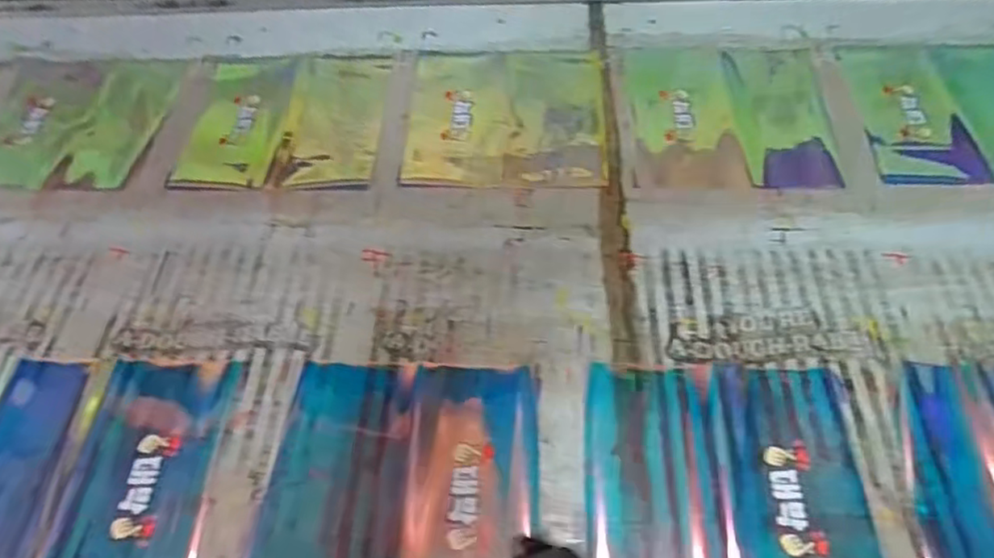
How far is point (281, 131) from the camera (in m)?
0.994
